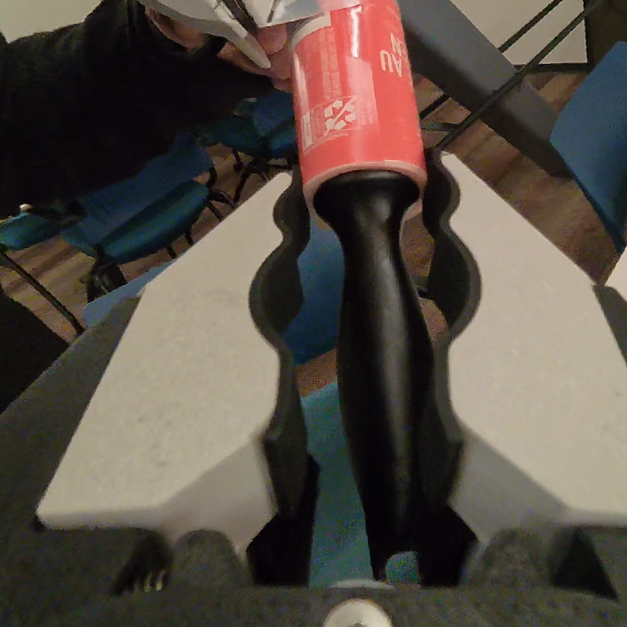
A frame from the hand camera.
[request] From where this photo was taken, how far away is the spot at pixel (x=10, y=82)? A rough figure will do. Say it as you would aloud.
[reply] forty centimetres
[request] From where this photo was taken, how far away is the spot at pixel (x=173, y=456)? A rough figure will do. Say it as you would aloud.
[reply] seven centimetres
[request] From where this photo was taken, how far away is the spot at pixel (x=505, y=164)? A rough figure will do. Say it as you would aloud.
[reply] two hundred fifty-seven centimetres
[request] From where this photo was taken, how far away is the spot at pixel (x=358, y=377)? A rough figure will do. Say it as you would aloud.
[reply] eleven centimetres
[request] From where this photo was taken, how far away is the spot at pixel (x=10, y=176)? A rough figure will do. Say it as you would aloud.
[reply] forty-two centimetres
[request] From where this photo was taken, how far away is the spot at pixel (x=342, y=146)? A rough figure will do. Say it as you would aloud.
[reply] twelve centimetres
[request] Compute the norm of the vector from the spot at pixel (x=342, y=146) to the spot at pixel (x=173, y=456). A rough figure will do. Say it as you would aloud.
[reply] seven centimetres
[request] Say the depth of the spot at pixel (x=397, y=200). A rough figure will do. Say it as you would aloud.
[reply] twelve centimetres
